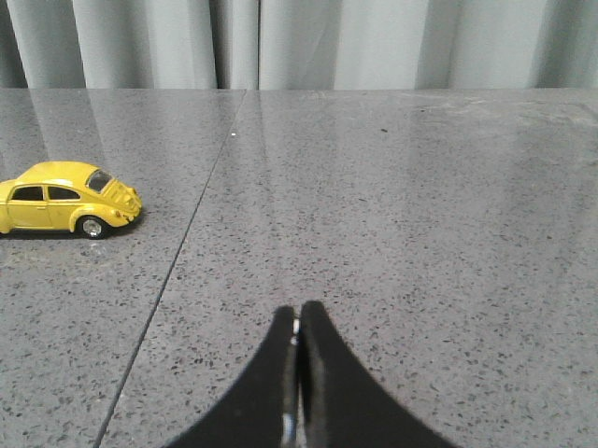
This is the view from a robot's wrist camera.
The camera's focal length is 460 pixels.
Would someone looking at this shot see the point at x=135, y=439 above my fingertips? no
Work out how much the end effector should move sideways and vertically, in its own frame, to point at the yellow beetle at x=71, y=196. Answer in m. 0.146 m to the left, 0.022 m down
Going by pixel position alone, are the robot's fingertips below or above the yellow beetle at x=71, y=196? below
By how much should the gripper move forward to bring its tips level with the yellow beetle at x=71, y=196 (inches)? 7.0 in
